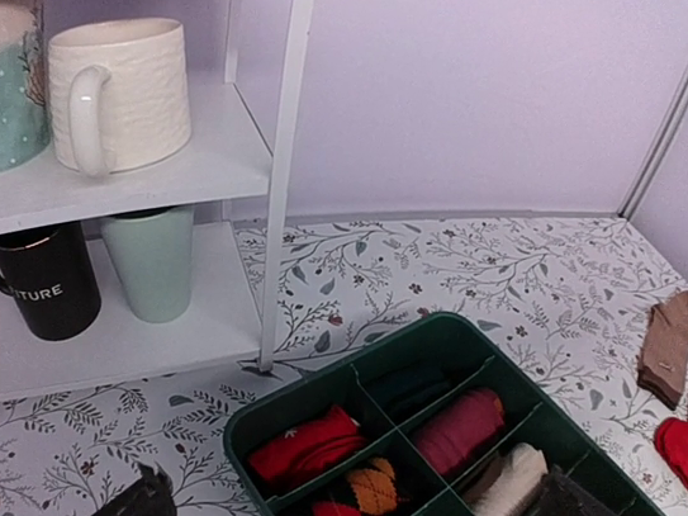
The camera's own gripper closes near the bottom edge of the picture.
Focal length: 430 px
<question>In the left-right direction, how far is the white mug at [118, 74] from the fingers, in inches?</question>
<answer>left: 5.3 in</answer>
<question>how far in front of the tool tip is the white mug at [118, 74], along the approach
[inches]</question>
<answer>approximately 6.7 in</answer>
